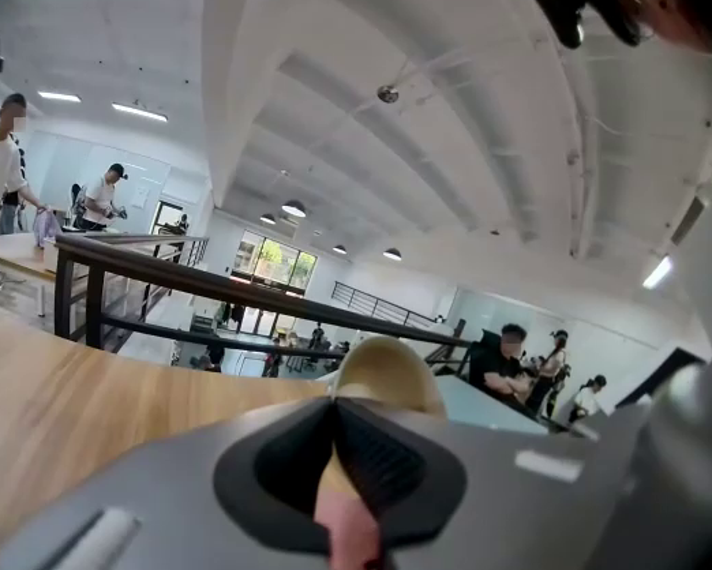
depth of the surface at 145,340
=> 1.231 m.
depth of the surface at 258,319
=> 7.894 m.
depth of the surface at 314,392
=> 0.655 m.
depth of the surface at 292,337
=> 8.061 m.
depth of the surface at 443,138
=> 2.915 m.
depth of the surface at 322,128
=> 3.477 m.
